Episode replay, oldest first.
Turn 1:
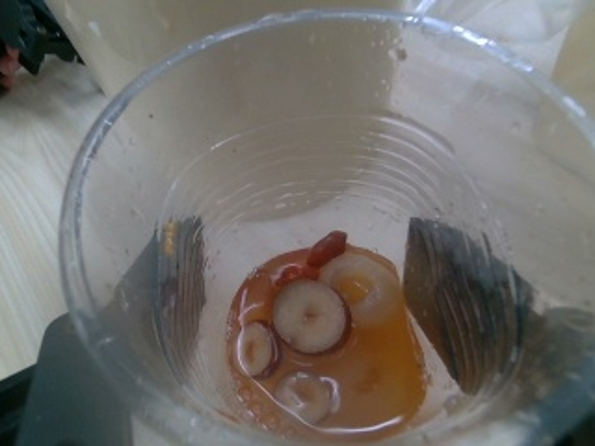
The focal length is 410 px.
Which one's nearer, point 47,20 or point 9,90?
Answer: point 47,20
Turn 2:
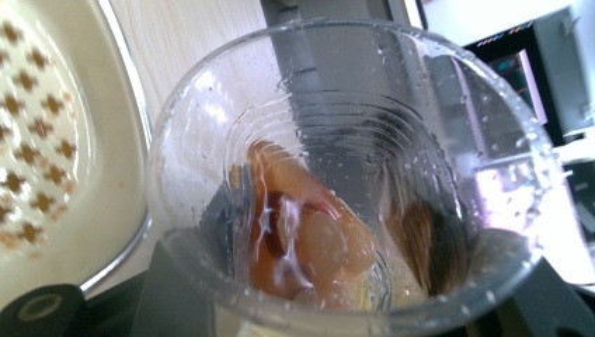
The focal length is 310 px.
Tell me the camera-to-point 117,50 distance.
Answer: approximately 26.5 centimetres
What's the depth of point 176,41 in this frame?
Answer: approximately 32.5 centimetres
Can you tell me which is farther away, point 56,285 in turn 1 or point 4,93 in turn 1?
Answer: point 4,93 in turn 1
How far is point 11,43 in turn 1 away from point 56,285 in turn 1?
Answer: approximately 16.5 centimetres
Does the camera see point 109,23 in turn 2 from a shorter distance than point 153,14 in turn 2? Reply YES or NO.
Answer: YES
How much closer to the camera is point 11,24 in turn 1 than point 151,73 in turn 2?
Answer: 5.2 centimetres
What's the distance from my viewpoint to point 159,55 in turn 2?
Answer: approximately 30.4 centimetres
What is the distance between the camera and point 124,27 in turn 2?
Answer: approximately 27.8 centimetres
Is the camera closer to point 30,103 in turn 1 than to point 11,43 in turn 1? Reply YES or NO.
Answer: NO
